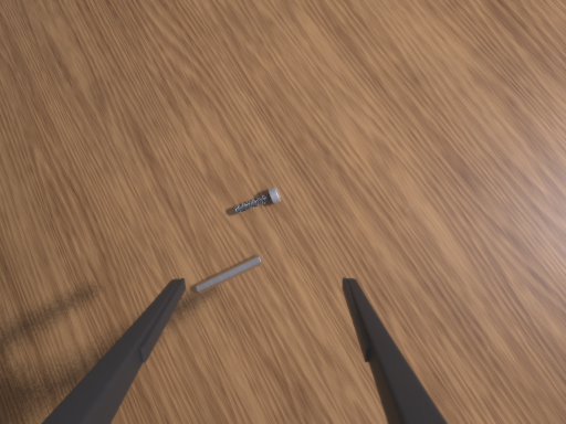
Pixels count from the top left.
Gripper-frame vertical error to the bolt (cm)? Roughly is fine. Answer in a sentence.
Seen from the wrist camera, the bolt sits off the gripper axis vertically, at 1 cm up.

Does the hand have to go higher or lower in its camera image to point at the spot at (50,6)? Answer in a sentence.
To point right at the spot at (50,6), the image-frame shift for the gripper is up.

Identify the one nearer the gripper fingertips: the spot at (428,274) or the driver bit. Answer in a sentence.
Looking at the spot at (428,274) and the driver bit, the one closer to the robot's fingers is the driver bit.

Should the TCP slide left or right to align with the spot at (50,6)? Answer in a sentence.
Relative to my fingers, the spot at (50,6) is on my left.

Find: distance between gripper tips and the spot at (248,237). Measure in cm. Roughly is fine. Answer in a sentence.
Right now, the spot at (248,237) is 9 cm from the gripper tips.

